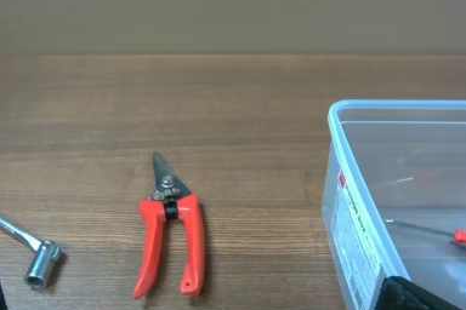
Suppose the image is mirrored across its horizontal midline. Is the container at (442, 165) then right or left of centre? right
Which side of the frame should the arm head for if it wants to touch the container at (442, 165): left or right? right
